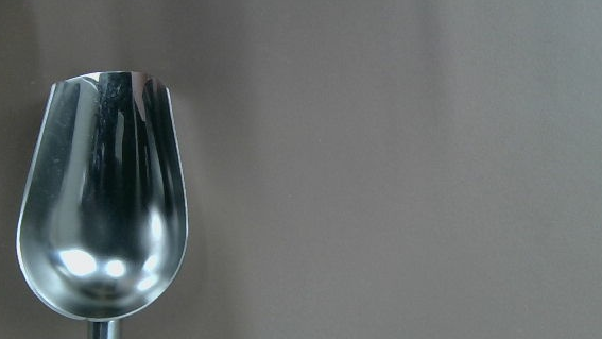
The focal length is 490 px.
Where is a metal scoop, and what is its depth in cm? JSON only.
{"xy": [103, 204], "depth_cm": 28.8}
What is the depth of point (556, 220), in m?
0.312
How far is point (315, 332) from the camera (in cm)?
32.3
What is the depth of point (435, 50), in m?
0.304
